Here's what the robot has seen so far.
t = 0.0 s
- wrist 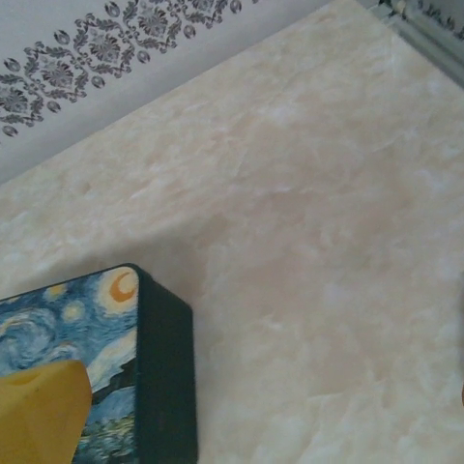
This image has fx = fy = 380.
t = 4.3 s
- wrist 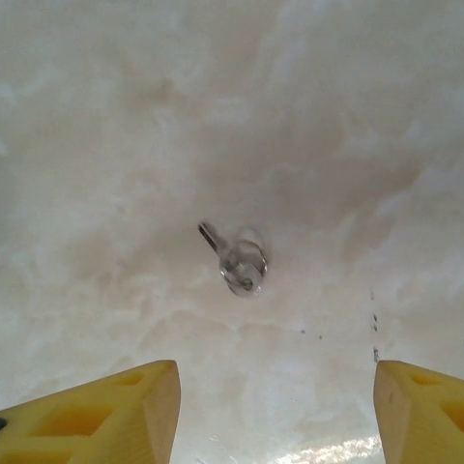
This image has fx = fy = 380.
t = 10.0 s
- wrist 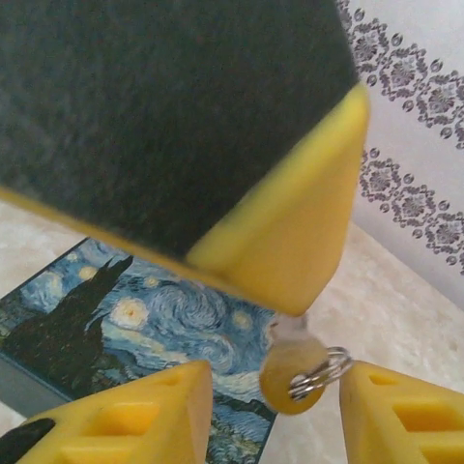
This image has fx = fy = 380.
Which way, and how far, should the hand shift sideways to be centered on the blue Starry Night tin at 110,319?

Left: 10.2 centimetres.

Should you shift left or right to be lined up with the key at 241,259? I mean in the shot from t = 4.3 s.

Left.

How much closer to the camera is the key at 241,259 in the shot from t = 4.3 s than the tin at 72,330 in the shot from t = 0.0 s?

6.5 centimetres.

